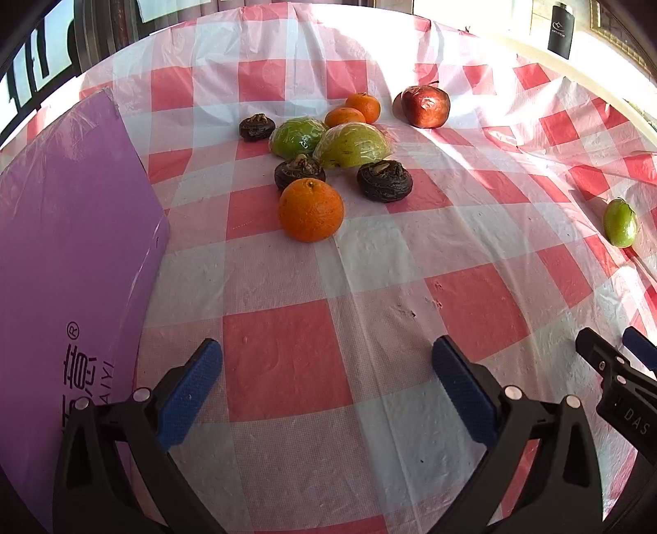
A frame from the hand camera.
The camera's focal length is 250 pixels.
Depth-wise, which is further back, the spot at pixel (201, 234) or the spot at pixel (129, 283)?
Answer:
The spot at pixel (201, 234)
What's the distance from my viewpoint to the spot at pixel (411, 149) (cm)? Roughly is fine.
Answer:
23 cm
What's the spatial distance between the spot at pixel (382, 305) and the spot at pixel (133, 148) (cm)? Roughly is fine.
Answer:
17 cm
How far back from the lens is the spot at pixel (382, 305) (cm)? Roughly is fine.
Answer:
13 cm
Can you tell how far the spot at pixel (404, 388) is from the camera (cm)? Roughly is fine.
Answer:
10 cm
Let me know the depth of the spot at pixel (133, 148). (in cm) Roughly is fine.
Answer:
11 cm
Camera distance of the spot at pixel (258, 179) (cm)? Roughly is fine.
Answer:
20 cm
